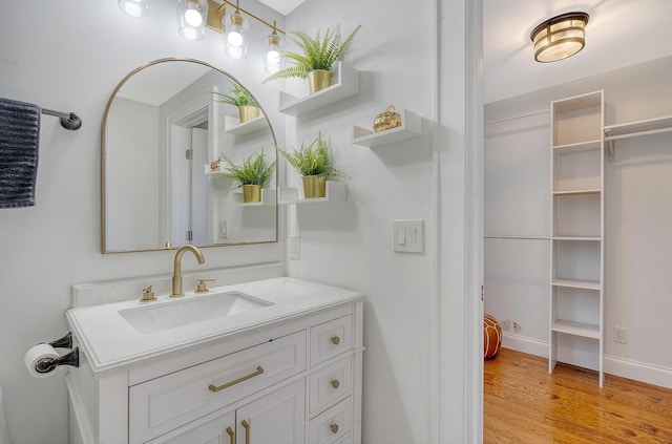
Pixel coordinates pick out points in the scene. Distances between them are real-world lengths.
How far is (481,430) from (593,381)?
1798 millimetres

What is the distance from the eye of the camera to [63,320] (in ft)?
3.60

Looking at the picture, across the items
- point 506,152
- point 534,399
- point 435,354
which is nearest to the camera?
point 435,354

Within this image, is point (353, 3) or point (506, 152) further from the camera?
point (506, 152)

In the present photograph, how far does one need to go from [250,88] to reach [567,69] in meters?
2.28

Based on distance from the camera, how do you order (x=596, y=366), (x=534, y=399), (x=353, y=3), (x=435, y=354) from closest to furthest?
(x=435, y=354) < (x=353, y=3) < (x=534, y=399) < (x=596, y=366)

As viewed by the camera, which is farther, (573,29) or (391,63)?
(573,29)

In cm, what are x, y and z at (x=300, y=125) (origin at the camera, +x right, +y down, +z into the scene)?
(-19, -52, 169)

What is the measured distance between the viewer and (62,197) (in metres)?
1.10

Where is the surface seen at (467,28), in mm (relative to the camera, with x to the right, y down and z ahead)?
(454, -665, 1087)

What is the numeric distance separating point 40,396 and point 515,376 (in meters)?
2.72

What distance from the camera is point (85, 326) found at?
91 centimetres

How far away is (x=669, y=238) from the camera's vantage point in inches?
84.4

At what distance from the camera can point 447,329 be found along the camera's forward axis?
1122 millimetres

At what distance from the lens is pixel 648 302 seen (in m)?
2.22

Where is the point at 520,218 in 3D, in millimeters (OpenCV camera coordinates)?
(1624, -28, 2783)

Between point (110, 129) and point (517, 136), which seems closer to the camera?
point (110, 129)

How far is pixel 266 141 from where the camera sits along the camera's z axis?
1687 mm

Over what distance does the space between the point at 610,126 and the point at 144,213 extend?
9.50 ft

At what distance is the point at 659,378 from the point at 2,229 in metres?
3.65

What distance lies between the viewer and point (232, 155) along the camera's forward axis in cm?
154

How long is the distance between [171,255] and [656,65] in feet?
10.6

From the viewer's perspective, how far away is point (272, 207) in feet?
5.62
